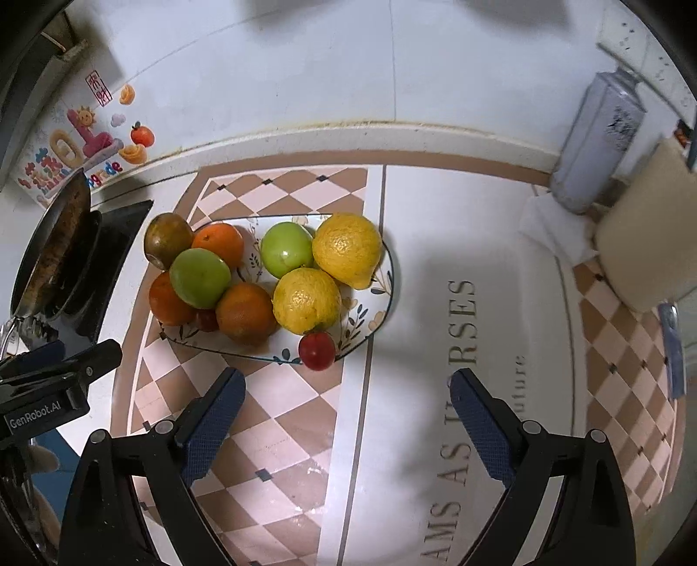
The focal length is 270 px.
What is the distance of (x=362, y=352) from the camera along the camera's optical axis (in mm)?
243

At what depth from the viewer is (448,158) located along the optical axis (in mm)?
333

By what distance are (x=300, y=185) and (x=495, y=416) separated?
34.6 centimetres

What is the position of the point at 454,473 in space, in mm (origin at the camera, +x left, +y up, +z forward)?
(-95, -158, 187)

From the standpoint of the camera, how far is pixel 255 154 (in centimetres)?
37.6

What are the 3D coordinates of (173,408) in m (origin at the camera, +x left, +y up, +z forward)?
(0.195, -0.127, 0.238)

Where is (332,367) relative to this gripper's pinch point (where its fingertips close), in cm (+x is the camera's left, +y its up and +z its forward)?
(1.4, -2.9, 11.2)

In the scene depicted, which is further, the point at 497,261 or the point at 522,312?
the point at 497,261

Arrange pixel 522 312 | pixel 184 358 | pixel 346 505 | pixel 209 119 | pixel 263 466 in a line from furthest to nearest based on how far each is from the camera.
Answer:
pixel 209 119 > pixel 184 358 > pixel 522 312 > pixel 263 466 > pixel 346 505

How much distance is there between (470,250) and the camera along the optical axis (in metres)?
0.271

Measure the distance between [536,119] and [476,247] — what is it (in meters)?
0.229

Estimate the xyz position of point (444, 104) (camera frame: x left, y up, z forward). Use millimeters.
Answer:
(-129, 252, 271)

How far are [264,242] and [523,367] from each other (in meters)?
0.279

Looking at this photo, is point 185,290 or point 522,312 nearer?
point 185,290

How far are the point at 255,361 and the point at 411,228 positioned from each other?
0.719 ft

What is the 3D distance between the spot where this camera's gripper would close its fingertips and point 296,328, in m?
0.095

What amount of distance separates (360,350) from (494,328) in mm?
134

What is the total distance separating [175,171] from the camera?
1.314 feet

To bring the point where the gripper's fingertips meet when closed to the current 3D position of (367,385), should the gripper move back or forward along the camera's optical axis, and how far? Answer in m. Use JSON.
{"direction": "forward", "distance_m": 0.101}

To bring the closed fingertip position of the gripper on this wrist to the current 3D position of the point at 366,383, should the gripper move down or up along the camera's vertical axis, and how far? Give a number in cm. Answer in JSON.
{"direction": "down", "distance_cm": 4.2}

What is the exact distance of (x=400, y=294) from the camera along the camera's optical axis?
0.261m

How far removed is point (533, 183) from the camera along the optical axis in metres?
0.303

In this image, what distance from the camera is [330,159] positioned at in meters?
0.355

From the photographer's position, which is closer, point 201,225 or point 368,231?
point 368,231

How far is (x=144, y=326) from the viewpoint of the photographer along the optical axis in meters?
0.284

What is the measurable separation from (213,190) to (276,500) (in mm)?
428

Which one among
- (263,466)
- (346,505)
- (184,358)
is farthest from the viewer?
(184,358)
